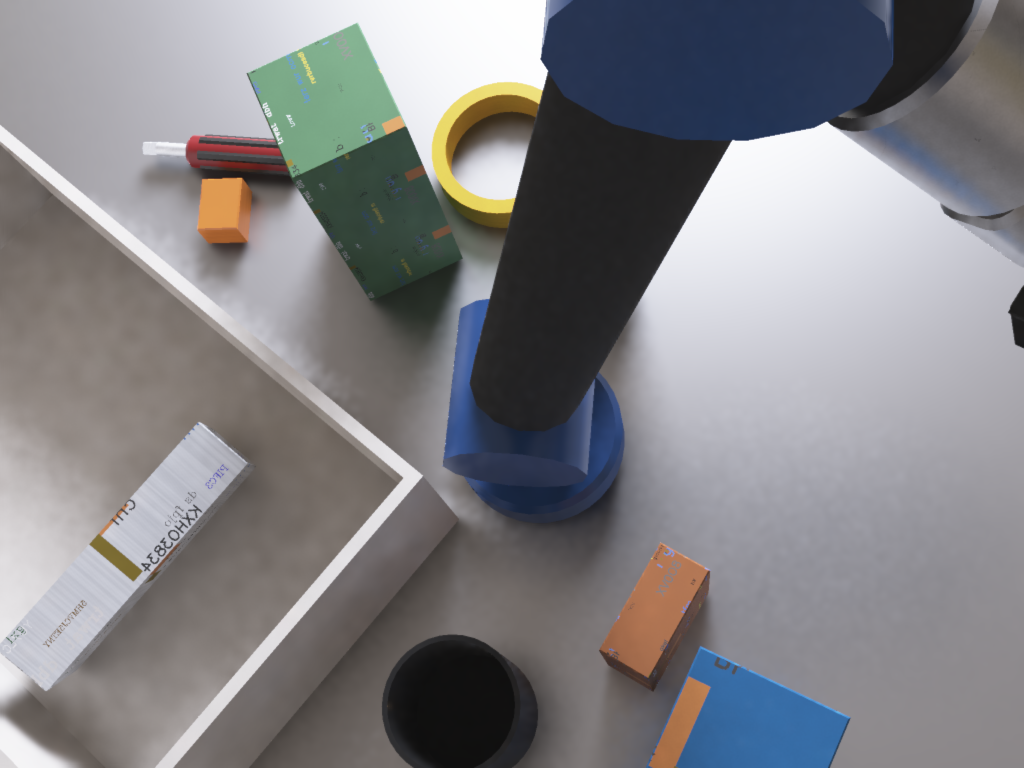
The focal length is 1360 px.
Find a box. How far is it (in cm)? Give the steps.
Position in the image: (355, 161)
Opposite edges: (299, 191), (411, 140)
Size in the image = √((411 − 299)² + (191 − 140)²) = 123 px
Physical size ≈ 6.6 cm
Depth = focal length × physical size / size in the image = 1360 × 6.6 / 123 = 73.0 cm
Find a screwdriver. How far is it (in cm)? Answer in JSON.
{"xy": [225, 154], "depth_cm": 91.5}
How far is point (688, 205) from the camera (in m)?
0.439
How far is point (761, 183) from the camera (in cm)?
88.4
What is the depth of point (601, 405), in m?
0.818
